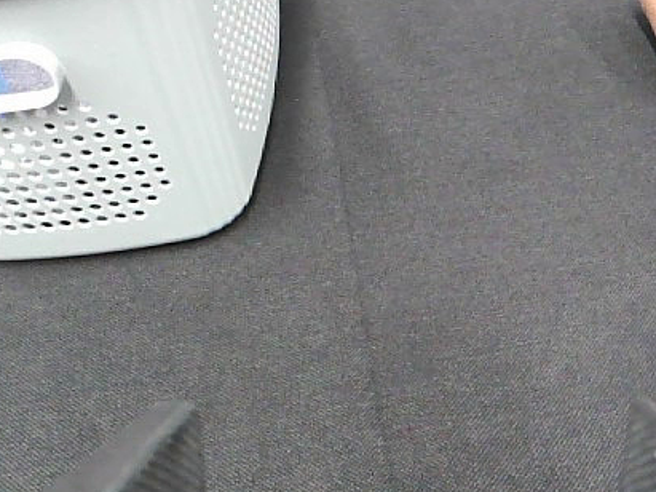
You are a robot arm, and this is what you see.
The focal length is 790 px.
In the end effector's frame, where vertically is the white basket located at (152, 32) compared with the gripper's line of pointing?
3.8 centimetres up
is the white basket located at (152, 32) left of the jaws
Reply YES or NO.
YES
What is the forward (approach-axis) distance from the jaw tips to the white basket located at (152, 32)?
26.1 centimetres
